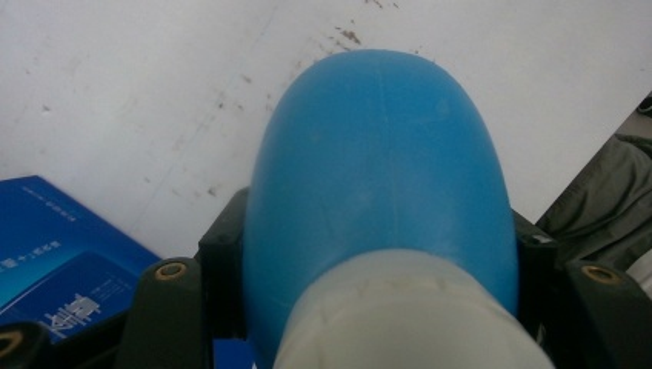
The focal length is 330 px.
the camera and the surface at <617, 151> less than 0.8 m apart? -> Yes
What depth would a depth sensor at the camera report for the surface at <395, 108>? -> The depth is 0.080 m.
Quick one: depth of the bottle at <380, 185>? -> Roughly 0.072 m from the viewpoint.
